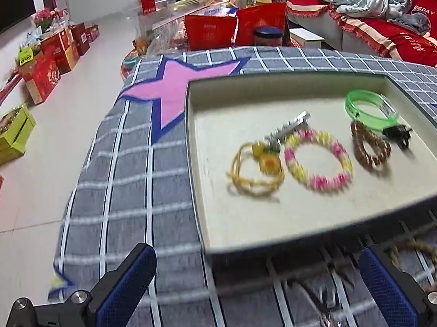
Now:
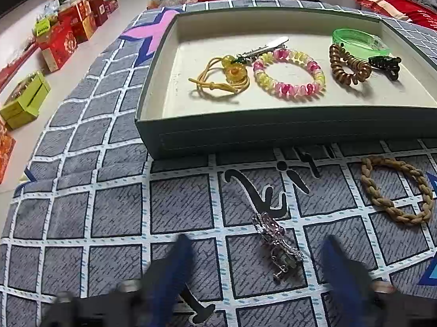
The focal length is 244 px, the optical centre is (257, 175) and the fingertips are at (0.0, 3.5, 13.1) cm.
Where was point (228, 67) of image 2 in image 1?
[260, 156]
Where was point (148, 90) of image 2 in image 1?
[197, 203]
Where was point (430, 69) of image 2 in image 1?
[436, 133]
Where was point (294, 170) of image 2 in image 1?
[341, 269]
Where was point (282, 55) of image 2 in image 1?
[307, 136]
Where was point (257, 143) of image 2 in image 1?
[306, 246]
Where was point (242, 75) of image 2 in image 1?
[277, 167]
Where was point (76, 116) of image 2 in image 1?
[100, 207]
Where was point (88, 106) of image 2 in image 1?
[111, 194]
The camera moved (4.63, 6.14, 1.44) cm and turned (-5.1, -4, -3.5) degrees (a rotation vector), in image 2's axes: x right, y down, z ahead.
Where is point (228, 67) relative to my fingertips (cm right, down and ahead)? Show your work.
Same point in image 1: (260, 156)
Lens distortion: too large to triangulate
Depth by eye ≈ 20.4 cm
Right of the camera ≈ -2.6 cm
Down from the camera ≈ -9.8 cm
From the fingertips = (right, down, depth) − fingertips = (-2.6, -9.8, 20.4) − (0.0, 3.5, 13.1) = (-2.6, -13.3, 7.3) cm
If I closed now, would that point be between the fingertips? no
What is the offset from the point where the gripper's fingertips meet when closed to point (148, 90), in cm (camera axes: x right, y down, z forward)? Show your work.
Same point in image 1: (197, 203)
Lens distortion: too large to triangulate
Depth by eye ≈ 15.4 cm
Right of the camera ≈ -7.7 cm
Down from the camera ≈ -6.1 cm
From the fingertips = (right, down, depth) − fingertips = (-7.7, -6.1, 15.4) − (0.0, 3.5, 13.1) = (-7.7, -9.6, 2.3) cm
If I closed now, would that point be between the fingertips? no
